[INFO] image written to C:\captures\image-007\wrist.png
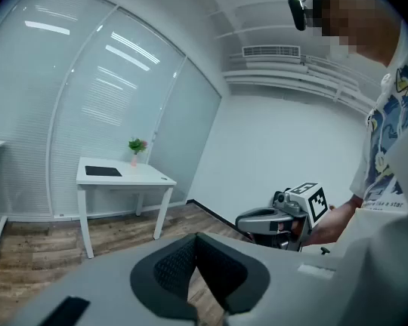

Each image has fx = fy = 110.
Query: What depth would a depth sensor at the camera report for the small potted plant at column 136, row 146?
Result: Roughly 1.07m.
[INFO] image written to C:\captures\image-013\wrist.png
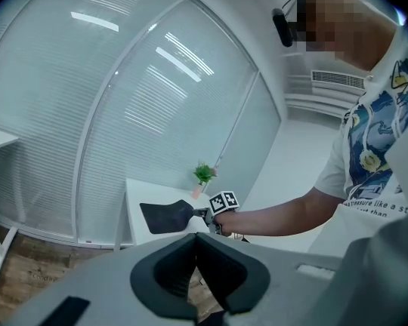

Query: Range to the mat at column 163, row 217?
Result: Roughly 0.49m.
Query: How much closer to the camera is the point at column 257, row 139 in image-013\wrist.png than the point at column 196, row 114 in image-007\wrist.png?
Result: 0.31m.
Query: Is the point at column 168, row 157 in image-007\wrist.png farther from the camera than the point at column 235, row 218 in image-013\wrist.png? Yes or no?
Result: Yes.
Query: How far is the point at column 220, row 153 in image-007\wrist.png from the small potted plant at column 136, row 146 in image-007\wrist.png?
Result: Roughly 1.53m.
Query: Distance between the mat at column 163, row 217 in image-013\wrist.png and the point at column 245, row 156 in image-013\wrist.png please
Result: Roughly 1.30m.
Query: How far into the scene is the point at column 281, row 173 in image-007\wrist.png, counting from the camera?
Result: Roughly 1.75m.
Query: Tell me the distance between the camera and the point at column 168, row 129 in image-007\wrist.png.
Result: Roughly 1.56m.
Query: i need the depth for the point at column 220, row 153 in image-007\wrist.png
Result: Roughly 2.22m.
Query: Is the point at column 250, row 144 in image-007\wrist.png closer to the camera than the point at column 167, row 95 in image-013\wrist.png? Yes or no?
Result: No.
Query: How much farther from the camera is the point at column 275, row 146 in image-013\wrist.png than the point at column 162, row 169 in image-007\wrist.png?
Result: 0.28m.
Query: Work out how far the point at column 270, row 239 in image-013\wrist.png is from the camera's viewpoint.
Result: Roughly 1.56m.
